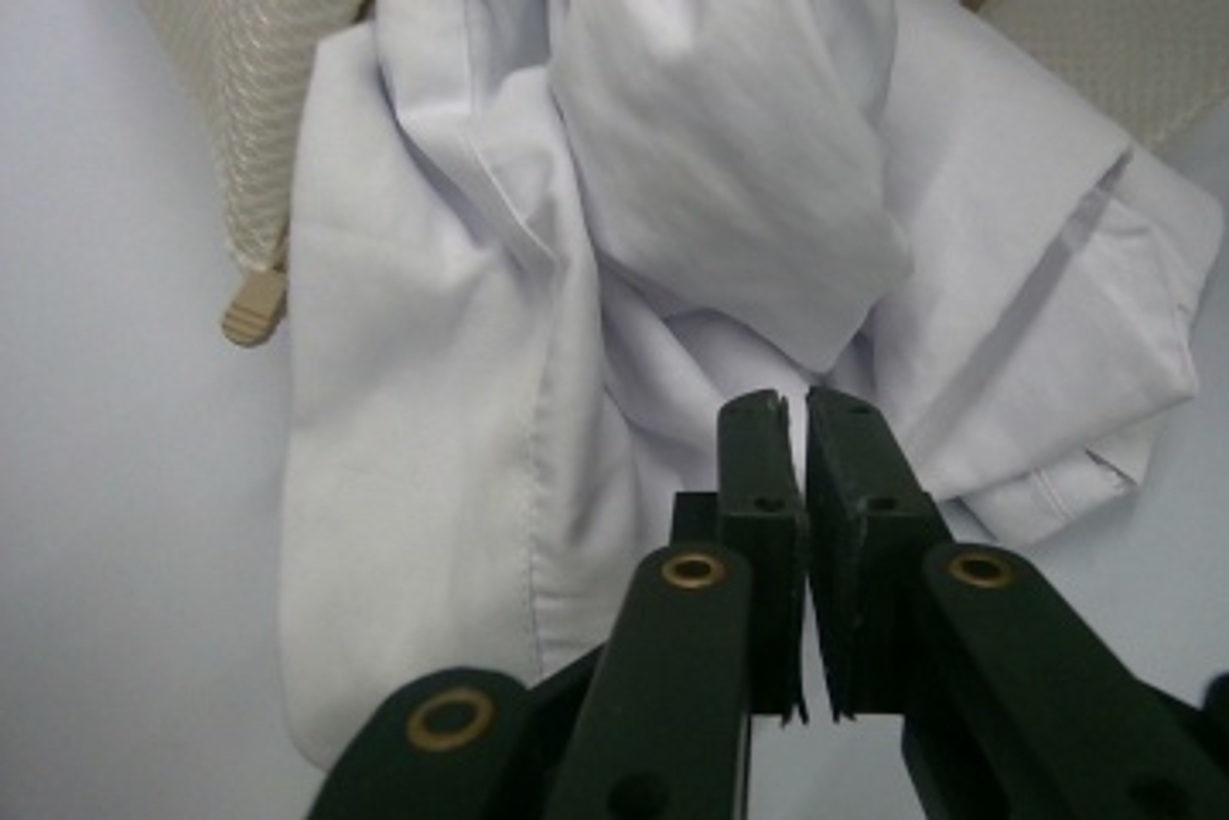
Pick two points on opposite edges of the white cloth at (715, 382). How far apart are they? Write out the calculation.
Physical size: about 15.3 cm
Endpoints: (295, 382), (1193, 382)
Size in pixels = 1193 - 295 = 898 px
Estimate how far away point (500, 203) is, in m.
0.098
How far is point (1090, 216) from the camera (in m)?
0.143
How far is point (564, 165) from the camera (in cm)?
9.8
